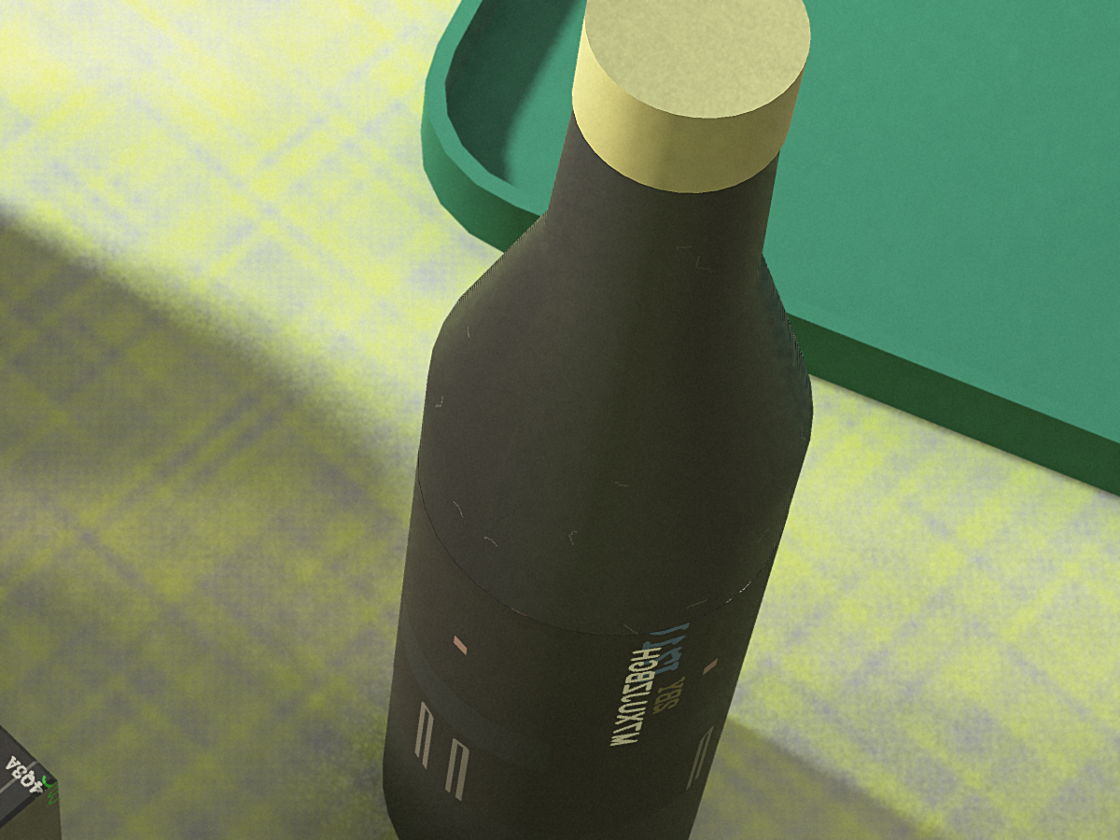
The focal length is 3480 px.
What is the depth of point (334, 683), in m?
0.661
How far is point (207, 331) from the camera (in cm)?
69.9
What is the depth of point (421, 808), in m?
0.624
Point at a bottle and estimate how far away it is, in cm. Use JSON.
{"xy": [608, 453], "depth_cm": 50.9}
